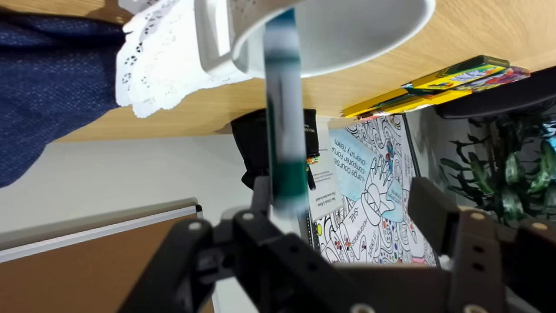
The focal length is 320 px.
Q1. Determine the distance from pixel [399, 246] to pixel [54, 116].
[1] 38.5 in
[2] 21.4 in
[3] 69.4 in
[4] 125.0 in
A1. 3

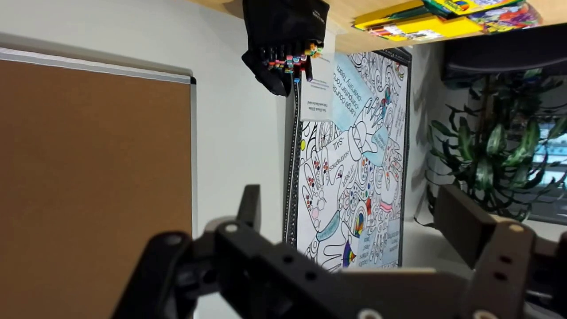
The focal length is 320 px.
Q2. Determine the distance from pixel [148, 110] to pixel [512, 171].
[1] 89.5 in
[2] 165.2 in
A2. 1

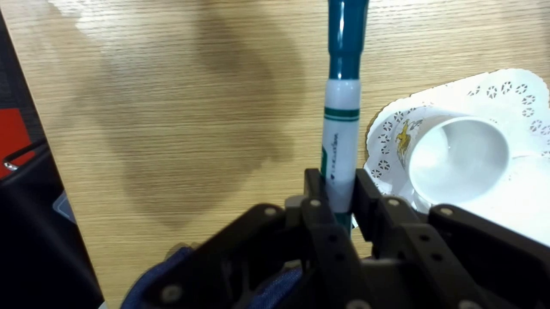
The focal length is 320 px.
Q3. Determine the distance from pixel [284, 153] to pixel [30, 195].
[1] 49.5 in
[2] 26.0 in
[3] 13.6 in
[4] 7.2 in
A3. 2

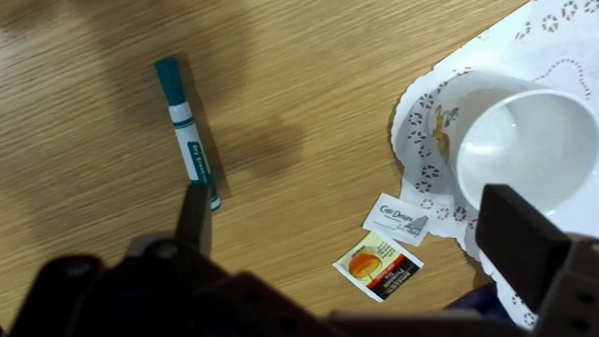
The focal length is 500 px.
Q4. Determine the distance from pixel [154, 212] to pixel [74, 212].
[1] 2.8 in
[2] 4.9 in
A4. 1

